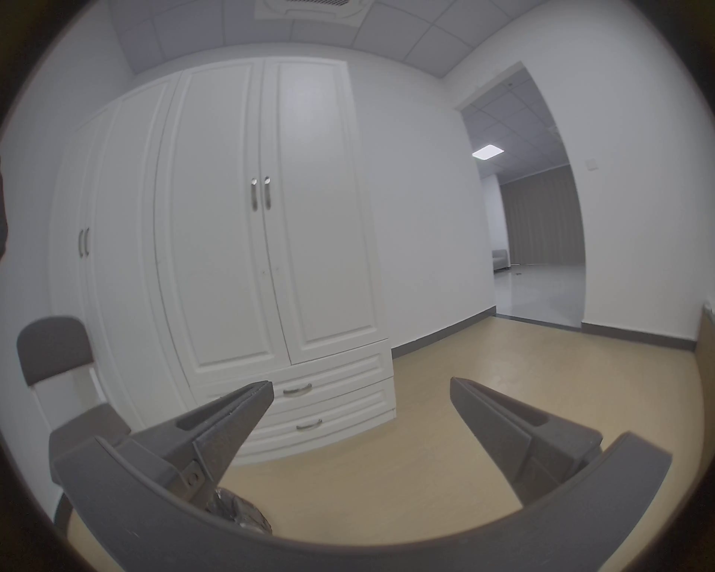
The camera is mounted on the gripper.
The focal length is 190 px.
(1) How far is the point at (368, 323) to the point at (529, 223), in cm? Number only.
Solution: 608.2
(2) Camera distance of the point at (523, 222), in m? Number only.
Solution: 4.213
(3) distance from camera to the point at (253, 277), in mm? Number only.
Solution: 583
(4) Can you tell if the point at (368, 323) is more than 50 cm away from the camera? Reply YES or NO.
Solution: YES
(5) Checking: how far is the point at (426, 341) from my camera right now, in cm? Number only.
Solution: 155.7
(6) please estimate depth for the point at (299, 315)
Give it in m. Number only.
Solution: 0.646
